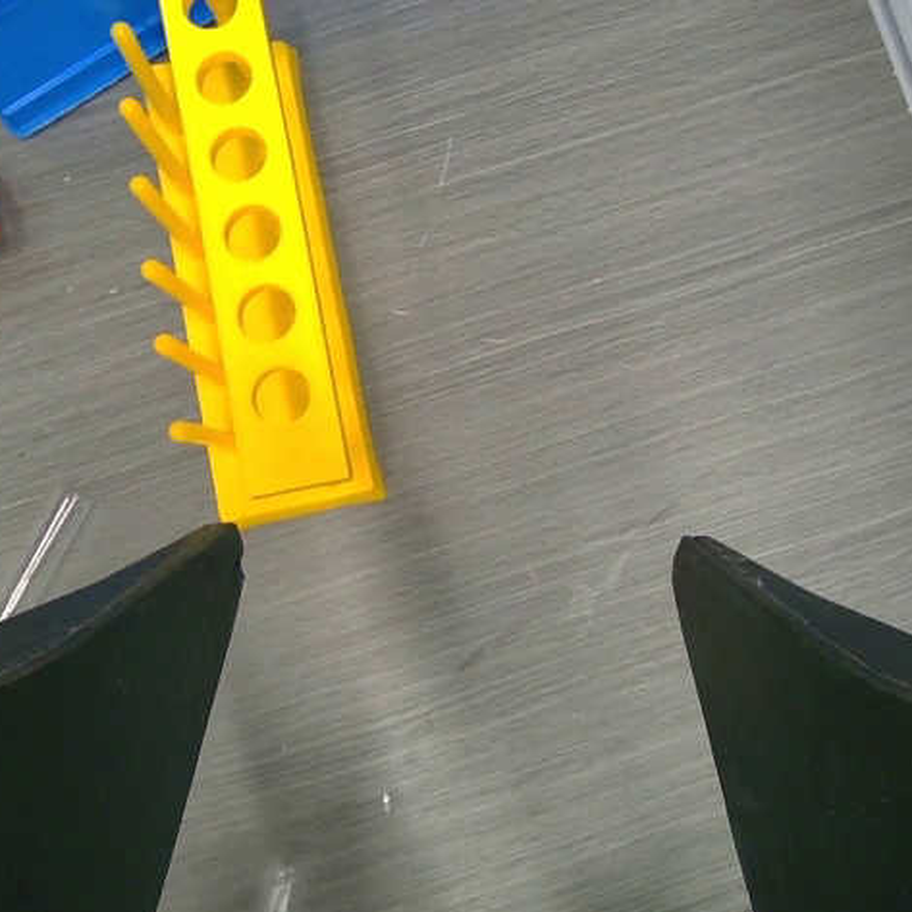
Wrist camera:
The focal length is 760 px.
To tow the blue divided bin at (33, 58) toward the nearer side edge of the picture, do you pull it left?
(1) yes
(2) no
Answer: (1) yes
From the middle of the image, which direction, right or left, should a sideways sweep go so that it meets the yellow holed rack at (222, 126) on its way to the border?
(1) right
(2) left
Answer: (2) left
